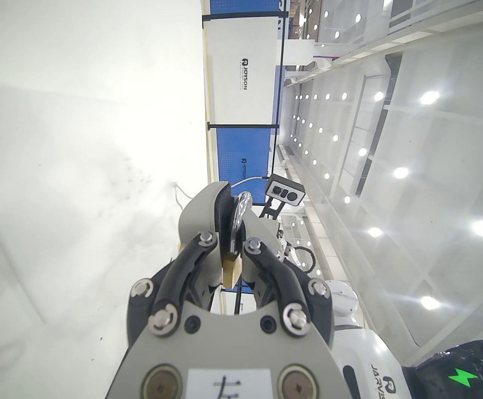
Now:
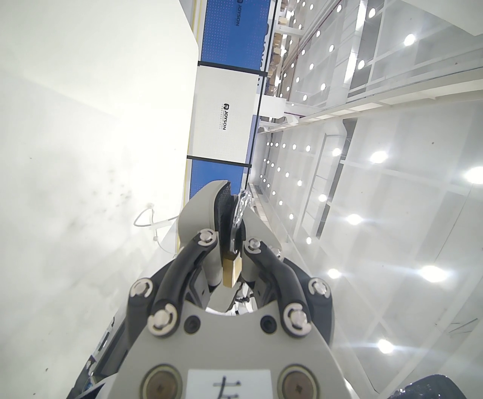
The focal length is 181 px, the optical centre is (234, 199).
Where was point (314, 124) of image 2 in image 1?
[351, 65]
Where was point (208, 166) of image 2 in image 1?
[231, 132]
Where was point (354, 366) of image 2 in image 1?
[395, 321]
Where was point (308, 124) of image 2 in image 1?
[342, 67]
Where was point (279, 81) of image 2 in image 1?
[304, 19]
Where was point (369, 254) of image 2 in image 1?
[417, 210]
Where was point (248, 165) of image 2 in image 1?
[275, 126]
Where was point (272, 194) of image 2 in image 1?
[304, 153]
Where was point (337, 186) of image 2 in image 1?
[380, 137]
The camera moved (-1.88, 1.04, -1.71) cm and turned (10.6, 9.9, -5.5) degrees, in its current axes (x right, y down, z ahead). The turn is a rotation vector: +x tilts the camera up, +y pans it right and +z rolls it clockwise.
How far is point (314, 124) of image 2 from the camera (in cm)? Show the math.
In image 1: (351, 65)
Lens distortion: too large to triangulate
Depth by eye ≈ 562.6 cm
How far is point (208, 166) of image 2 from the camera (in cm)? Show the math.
In image 1: (231, 132)
Lens distortion: small
Without the rotation = (231, 132) rotated by (-10.6, -9.9, 5.5) degrees = (205, 166)
Disparity in x = 205 - 208 = -3 px, too small to triangulate
Depth by eye ≈ 315.9 cm
